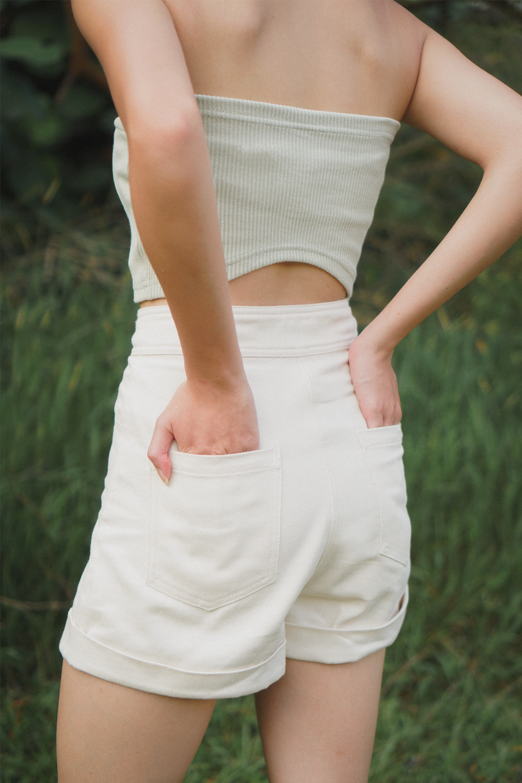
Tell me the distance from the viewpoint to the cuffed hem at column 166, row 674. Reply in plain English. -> It's 113.3 centimeters away.
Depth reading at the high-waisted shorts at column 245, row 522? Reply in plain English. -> Its depth is about 113.4 centimeters.
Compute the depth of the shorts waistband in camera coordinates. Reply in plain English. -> About 119.8 centimeters.
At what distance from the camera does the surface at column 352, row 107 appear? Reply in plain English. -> It's 121.8 centimeters away.
